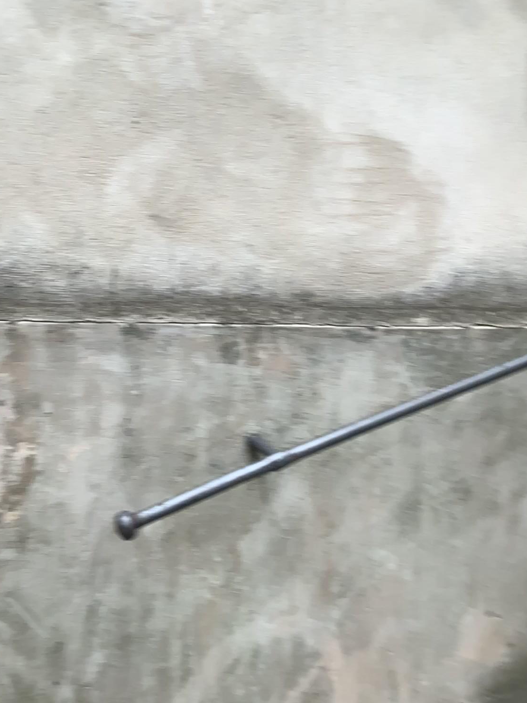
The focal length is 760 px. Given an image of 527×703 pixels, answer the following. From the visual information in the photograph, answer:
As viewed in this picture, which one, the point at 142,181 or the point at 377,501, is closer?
the point at 142,181

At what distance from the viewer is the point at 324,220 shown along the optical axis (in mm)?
1686

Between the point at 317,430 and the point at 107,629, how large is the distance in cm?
59

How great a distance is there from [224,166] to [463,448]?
33.9 inches

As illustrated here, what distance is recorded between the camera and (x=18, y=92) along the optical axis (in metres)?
1.42

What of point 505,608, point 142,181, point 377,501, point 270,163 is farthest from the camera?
point 505,608

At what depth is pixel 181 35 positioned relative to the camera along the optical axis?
1.53 meters

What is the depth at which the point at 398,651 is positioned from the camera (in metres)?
1.80

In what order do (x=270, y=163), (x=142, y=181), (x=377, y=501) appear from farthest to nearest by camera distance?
(x=377, y=501) > (x=270, y=163) > (x=142, y=181)

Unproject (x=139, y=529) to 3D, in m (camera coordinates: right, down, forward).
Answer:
(-0.25, 0.36, 1.55)

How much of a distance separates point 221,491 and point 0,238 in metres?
0.68

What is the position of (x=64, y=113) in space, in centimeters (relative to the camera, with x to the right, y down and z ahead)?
(-39, -47, 146)

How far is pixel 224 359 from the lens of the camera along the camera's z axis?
1586mm

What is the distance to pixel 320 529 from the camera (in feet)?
5.59

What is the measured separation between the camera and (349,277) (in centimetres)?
171

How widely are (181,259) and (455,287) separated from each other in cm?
67

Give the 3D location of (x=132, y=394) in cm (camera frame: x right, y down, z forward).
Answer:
(-26, 9, 152)

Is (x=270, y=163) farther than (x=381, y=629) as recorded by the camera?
No

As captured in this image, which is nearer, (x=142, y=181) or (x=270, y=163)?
(x=142, y=181)

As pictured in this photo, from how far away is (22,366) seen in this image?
144 centimetres

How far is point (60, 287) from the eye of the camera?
147 centimetres

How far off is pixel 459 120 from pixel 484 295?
0.43 m

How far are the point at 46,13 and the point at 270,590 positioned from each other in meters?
1.28
